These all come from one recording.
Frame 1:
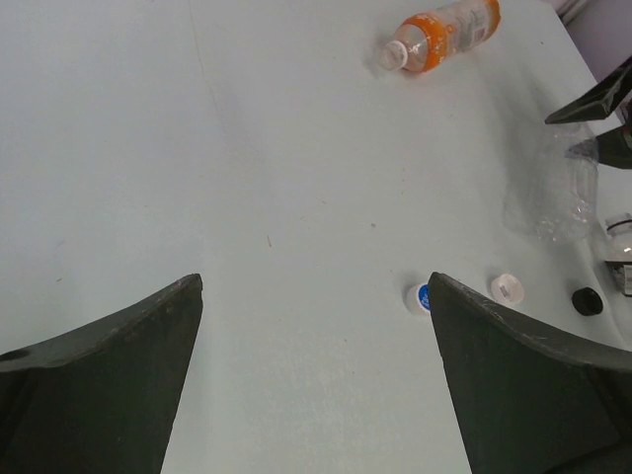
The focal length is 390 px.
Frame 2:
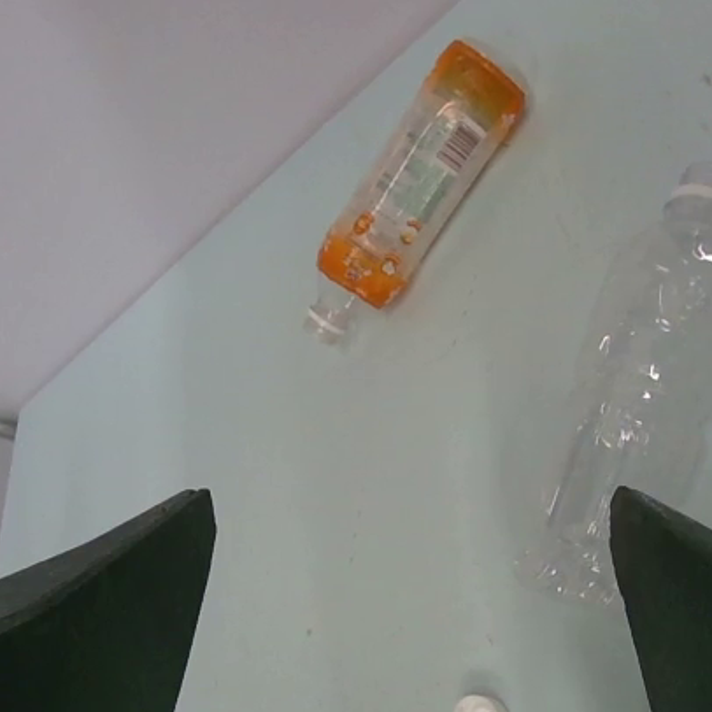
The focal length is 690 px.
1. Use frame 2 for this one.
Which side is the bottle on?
Right
